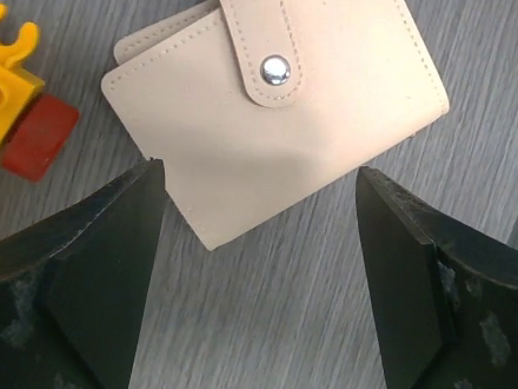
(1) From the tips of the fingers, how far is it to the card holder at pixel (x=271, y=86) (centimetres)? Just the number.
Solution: 3.7
